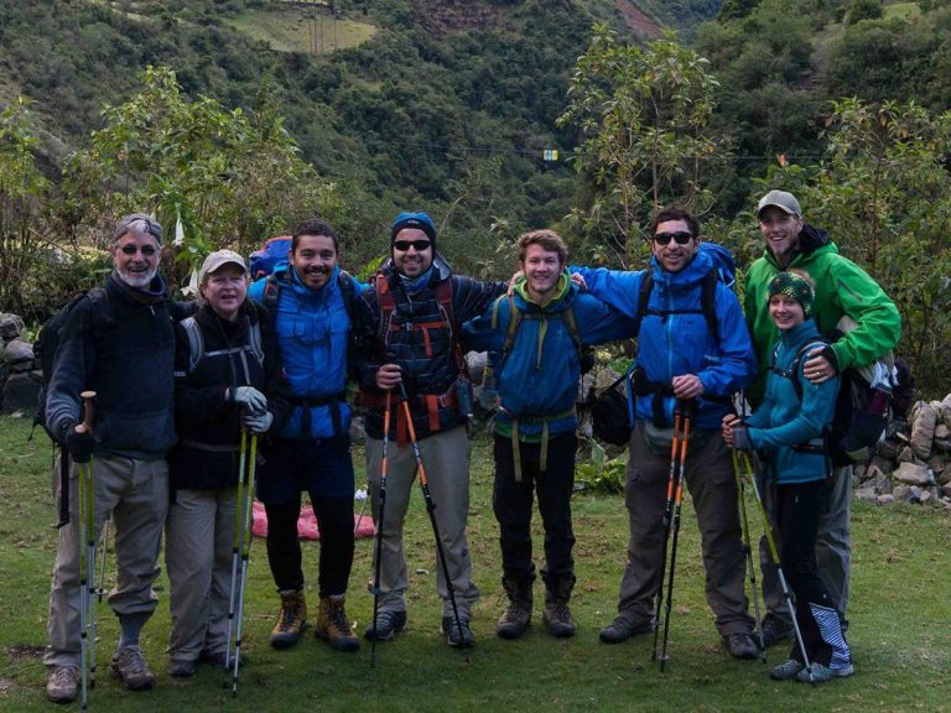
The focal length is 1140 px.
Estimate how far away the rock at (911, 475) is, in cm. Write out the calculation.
Edge pixels: (893, 471), (934, 480)
Real span ≈ 36.6 cm
Span in the image = √((934 - 893)² + (480 - 471)²) = 42 px
Distance from the camera = focal length × real span / span in the image = 1140 × 36.6 / 42 = 993.4 cm
